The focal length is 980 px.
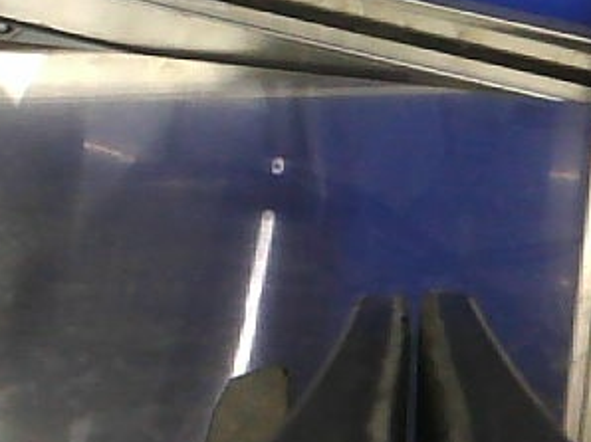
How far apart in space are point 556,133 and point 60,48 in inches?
14.41

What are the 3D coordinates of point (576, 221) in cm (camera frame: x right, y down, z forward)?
(15.8, 0.1, 54.3)

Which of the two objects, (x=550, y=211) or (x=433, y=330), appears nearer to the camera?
(x=433, y=330)

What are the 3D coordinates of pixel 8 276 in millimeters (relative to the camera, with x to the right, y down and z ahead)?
(-145, 27, 530)

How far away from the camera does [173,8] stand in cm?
71.3

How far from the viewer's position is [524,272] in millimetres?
511

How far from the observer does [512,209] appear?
21.85 inches

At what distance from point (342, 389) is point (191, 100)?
1.929ft

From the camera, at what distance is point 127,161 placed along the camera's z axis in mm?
613

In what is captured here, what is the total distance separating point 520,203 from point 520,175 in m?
0.03

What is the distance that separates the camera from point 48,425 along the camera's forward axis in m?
0.45

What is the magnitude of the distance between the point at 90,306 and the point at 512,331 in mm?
208

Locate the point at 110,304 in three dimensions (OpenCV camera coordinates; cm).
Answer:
(-9.1, 4.0, 50.9)

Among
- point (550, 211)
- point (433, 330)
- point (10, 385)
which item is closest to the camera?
point (433, 330)

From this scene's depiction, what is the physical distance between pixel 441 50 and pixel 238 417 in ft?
1.20

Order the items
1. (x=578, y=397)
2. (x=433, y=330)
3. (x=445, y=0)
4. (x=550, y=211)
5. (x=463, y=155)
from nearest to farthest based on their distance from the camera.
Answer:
(x=433, y=330), (x=578, y=397), (x=550, y=211), (x=463, y=155), (x=445, y=0)

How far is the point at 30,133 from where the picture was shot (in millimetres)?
641

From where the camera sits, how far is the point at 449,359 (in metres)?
0.10

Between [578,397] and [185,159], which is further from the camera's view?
[185,159]

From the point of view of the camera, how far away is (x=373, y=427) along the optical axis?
0.289 ft

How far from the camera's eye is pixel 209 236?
549mm

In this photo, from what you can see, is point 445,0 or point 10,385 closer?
point 10,385
